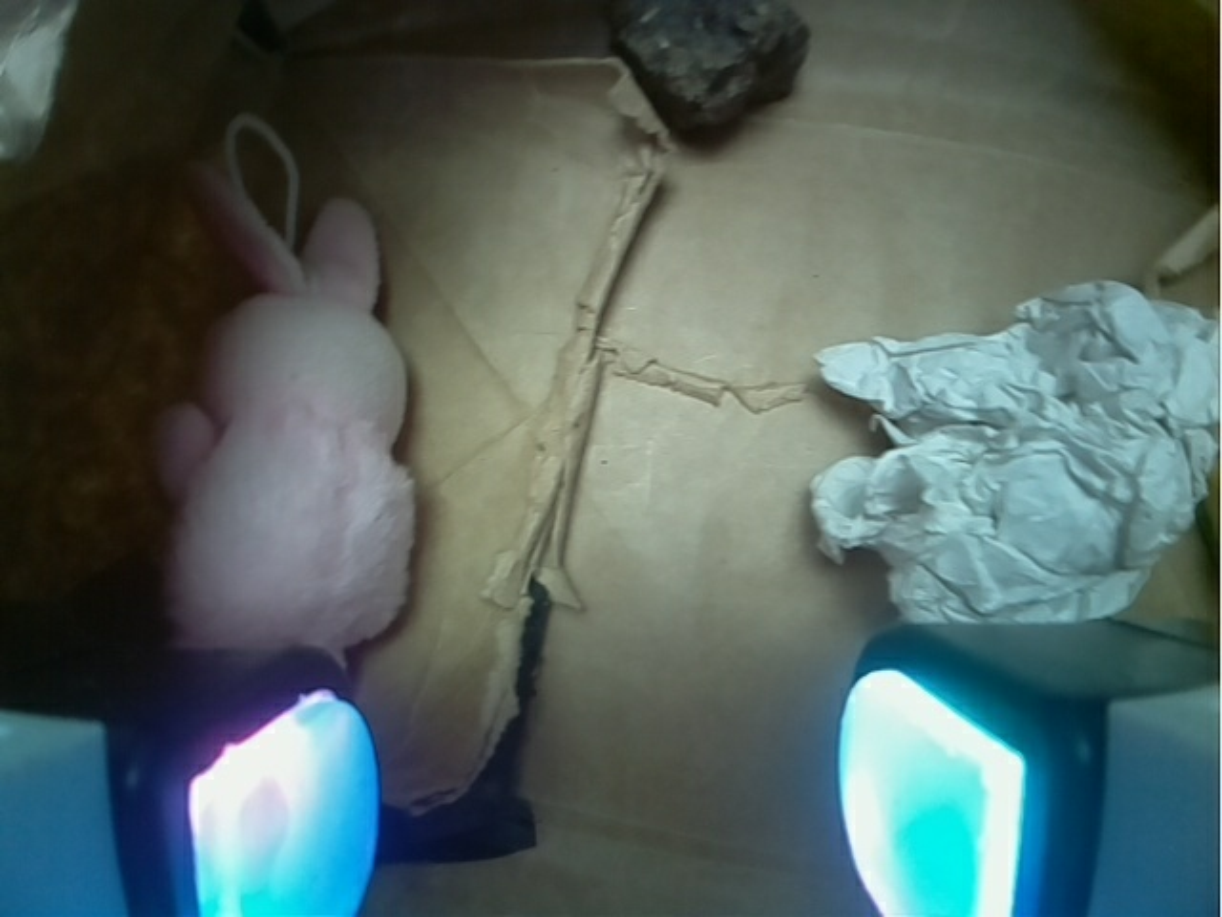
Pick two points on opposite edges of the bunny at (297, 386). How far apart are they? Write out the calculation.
Real size ≈ 3.5 cm
Edge pixels: (203, 386), (405, 386)
Size in pixels = 405 - 203 = 202 px
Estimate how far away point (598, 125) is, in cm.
12.7
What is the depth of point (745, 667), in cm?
12.5
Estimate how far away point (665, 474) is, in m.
0.128
